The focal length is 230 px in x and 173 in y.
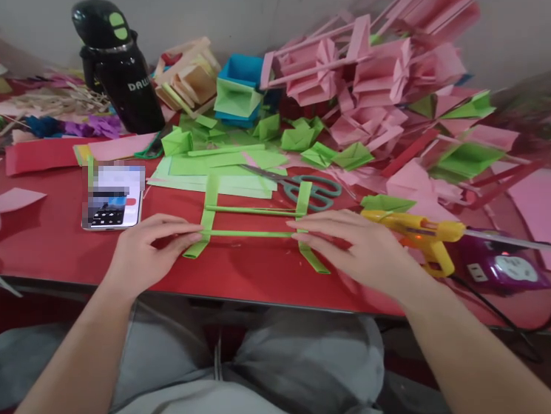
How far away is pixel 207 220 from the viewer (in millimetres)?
335

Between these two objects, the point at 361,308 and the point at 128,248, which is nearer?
the point at 128,248

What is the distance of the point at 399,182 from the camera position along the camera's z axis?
429mm

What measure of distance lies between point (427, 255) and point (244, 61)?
48.5cm

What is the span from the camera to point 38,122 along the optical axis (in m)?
0.358

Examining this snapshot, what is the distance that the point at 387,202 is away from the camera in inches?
14.97

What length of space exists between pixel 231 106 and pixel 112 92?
0.687 feet

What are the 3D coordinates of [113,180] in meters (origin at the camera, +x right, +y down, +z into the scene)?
(-0.259, -0.057, 0.326)

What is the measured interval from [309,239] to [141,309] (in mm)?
344

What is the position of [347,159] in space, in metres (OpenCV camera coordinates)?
(0.118, -0.108, 0.444)

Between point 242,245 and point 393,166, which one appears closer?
point 242,245

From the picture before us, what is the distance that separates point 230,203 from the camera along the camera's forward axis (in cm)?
35.8

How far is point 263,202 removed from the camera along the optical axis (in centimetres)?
37.7

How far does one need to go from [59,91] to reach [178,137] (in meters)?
0.390

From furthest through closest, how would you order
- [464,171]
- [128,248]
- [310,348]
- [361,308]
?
[464,171] > [310,348] > [361,308] > [128,248]

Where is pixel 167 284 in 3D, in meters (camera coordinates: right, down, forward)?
(-0.131, 0.125, 0.261)

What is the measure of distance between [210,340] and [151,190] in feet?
1.244

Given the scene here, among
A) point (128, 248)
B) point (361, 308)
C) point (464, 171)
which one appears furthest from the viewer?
point (464, 171)

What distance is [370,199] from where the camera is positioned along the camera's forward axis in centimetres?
40.0

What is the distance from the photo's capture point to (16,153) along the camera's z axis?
316 mm

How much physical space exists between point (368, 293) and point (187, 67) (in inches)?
22.48

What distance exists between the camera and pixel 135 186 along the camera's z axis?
12.90 inches

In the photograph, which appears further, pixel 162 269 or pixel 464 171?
pixel 464 171
